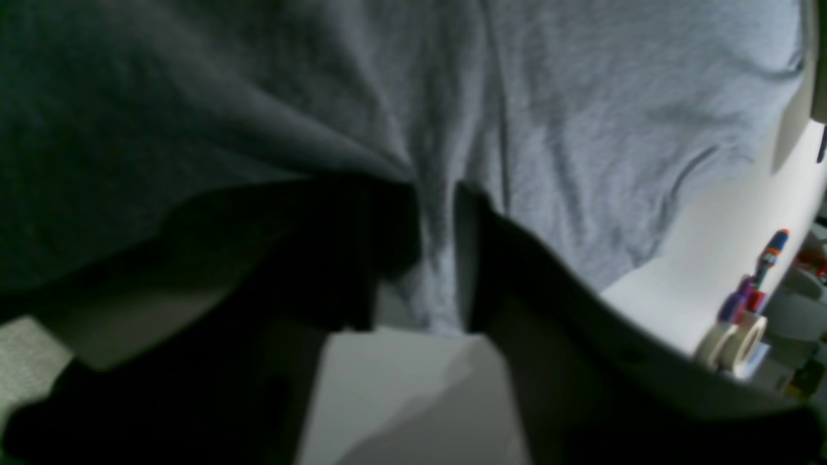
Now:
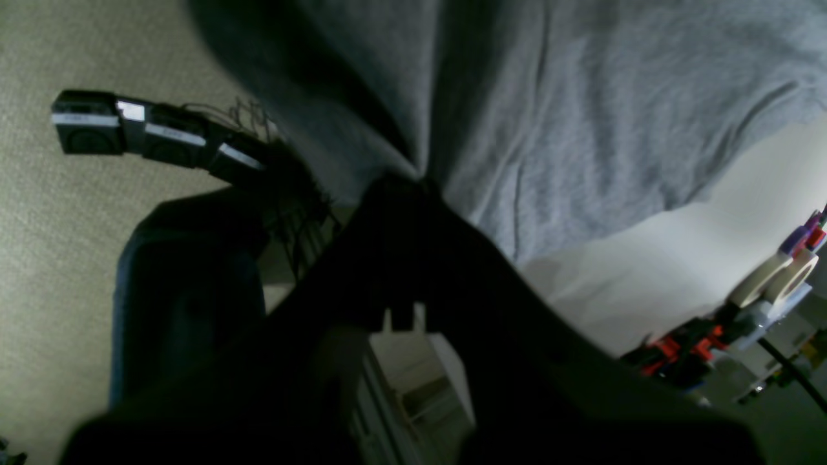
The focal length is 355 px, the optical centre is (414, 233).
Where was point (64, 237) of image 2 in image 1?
out of view
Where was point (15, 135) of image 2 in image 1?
out of view
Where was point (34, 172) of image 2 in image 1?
out of view
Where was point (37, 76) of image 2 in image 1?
out of view
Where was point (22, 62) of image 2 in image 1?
out of view
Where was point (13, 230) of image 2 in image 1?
out of view
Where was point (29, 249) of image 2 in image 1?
out of view
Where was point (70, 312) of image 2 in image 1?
out of view
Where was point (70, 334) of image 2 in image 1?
out of view
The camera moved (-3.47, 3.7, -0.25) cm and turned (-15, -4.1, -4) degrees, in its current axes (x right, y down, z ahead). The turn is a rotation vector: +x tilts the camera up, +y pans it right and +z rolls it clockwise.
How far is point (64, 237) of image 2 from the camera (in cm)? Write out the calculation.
In image 1: out of view, so can't triangulate
Depth ≈ 77.2 cm
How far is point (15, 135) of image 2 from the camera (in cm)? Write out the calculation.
In image 1: out of view, so can't triangulate
Depth ≈ 62.8 cm
